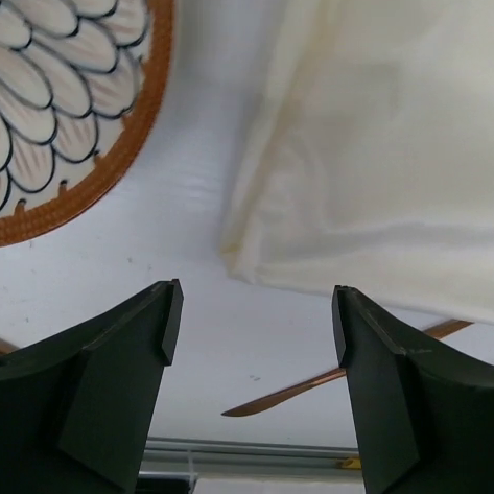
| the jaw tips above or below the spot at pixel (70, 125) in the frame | below |
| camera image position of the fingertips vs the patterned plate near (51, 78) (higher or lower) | lower |
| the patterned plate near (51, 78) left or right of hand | left |
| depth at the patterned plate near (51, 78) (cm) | 16.6 |
